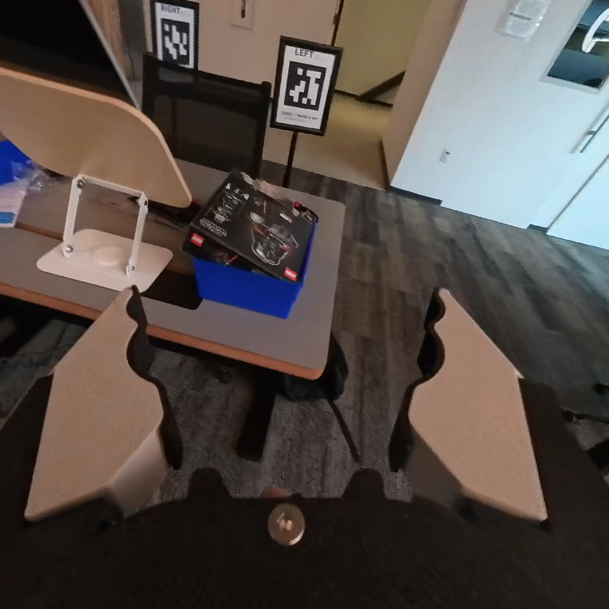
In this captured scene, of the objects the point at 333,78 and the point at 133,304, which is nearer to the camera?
the point at 133,304

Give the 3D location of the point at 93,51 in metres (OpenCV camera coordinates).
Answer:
(-0.233, -0.278, 0.330)

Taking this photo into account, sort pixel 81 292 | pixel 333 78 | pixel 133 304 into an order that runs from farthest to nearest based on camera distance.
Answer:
pixel 333 78
pixel 81 292
pixel 133 304

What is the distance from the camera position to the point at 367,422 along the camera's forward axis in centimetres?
134.9

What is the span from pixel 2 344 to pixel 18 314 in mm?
166

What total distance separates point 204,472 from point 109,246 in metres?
0.759

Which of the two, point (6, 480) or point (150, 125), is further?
point (150, 125)

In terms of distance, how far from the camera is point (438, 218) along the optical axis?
3164 millimetres

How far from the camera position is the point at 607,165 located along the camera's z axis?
9.788ft

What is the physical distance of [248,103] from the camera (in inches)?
42.44

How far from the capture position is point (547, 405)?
7.8 cm

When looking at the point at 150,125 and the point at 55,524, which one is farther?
the point at 150,125

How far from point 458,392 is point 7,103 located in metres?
0.685

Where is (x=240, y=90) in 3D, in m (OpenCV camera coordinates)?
(-0.222, -0.729, 1.059)

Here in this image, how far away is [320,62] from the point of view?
1251 millimetres

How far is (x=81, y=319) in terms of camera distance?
2.080 feet

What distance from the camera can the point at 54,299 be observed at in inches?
21.68

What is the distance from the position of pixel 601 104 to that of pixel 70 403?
13.034 feet

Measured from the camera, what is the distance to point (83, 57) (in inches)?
13.40

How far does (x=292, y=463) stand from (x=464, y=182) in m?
3.196

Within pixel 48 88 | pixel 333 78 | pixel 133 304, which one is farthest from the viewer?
pixel 333 78

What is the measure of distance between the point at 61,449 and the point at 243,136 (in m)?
1.250

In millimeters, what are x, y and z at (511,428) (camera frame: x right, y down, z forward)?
(45, 27, 72)
